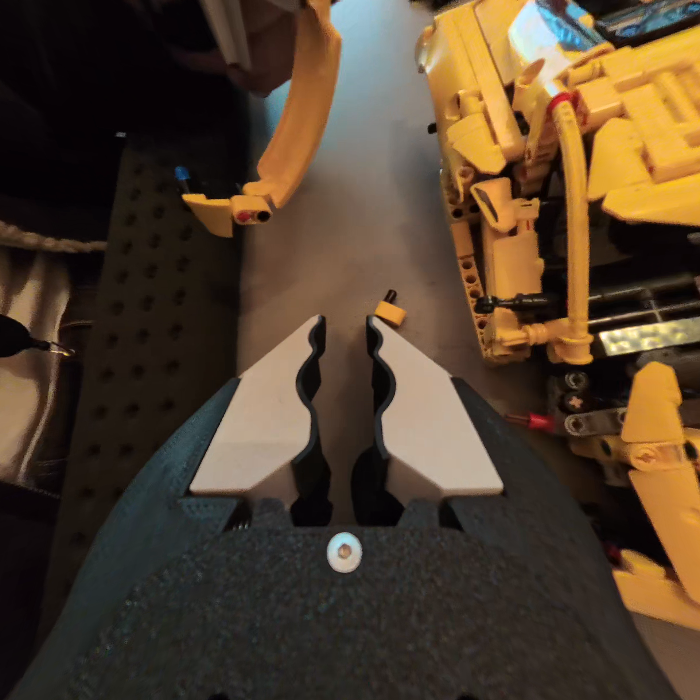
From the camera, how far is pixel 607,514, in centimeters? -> 10.4 cm
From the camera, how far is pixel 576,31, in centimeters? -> 9.8 cm
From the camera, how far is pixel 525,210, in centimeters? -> 11.0 cm
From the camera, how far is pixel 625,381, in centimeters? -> 10.3 cm
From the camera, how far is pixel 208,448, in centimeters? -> 7.2 cm
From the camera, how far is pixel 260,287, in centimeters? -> 18.5 cm
